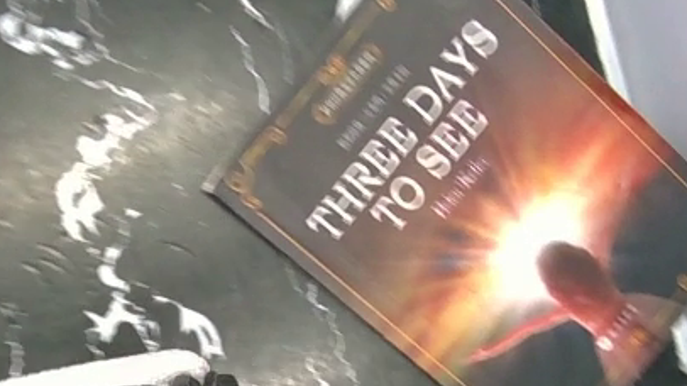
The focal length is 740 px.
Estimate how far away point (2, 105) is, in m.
0.301
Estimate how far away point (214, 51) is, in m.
0.310
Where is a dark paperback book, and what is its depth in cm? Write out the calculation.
Position in the image: (461, 180)
Edge pixels: (326, 57), (665, 341)
Size in the image = sqrt((665 - 326)^2 + (341 - 57)^2) = 442 px
True size ≈ 20.3 cm
Distance from the camera = focal length * true size / size in the image = 740 * 20.3 / 442 = 34.0 cm
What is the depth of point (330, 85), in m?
0.309
